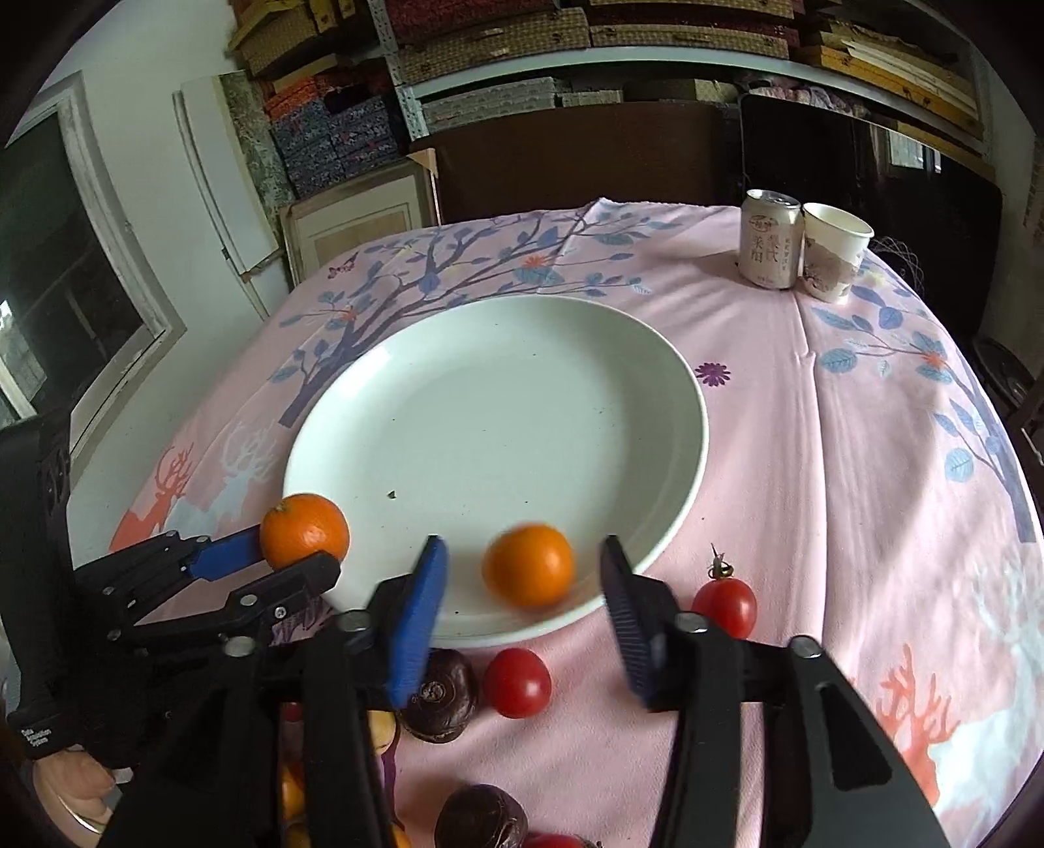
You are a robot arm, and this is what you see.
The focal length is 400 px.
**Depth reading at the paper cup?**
Roughly 0.256 m.

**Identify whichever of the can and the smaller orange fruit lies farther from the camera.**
The can.

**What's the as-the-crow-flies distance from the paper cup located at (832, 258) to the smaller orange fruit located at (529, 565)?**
Roughly 0.368 m.

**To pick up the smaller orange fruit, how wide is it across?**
Roughly 0.039 m.

